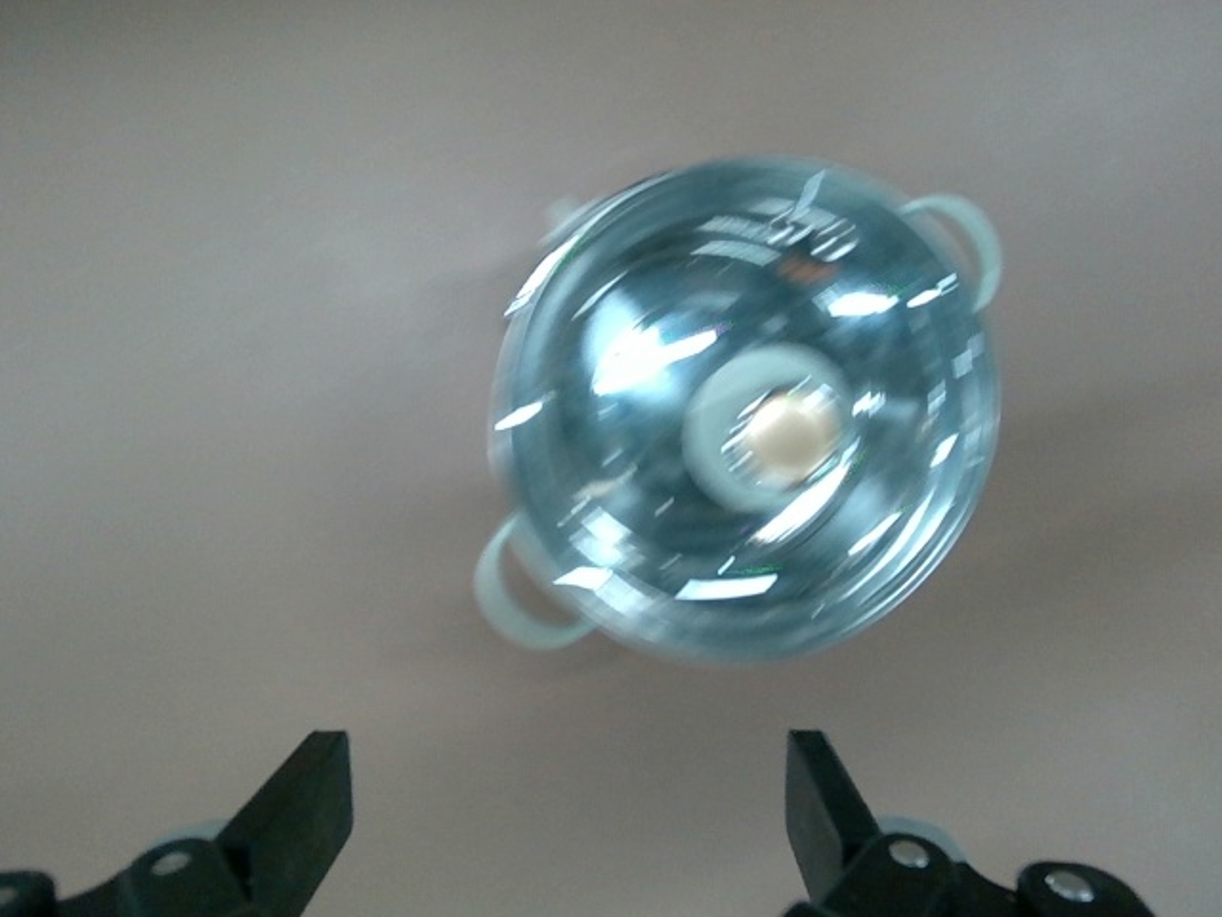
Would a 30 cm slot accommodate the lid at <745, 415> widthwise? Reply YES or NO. YES
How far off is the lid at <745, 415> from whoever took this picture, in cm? That's 37.4 cm.
